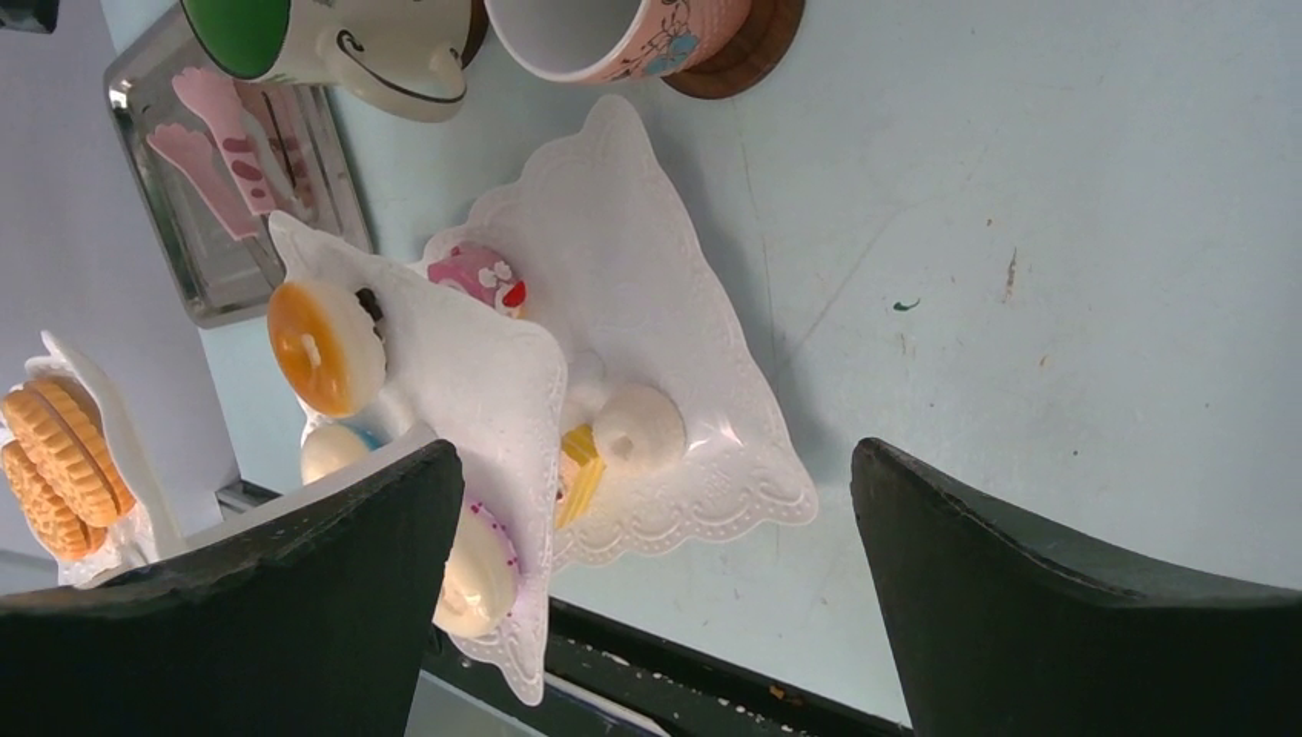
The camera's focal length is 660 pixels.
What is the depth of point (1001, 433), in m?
0.305
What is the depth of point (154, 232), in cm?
68.0
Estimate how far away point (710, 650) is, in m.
0.450
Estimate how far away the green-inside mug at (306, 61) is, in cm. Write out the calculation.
Physical size ≈ 12.3 cm
Edge pixels: (215, 61), (459, 61)
Size in the image = 459 - 215 = 244 px
Depth = focal length · physical size / size in the image = 660 · 12.3 / 244 = 33.3 cm
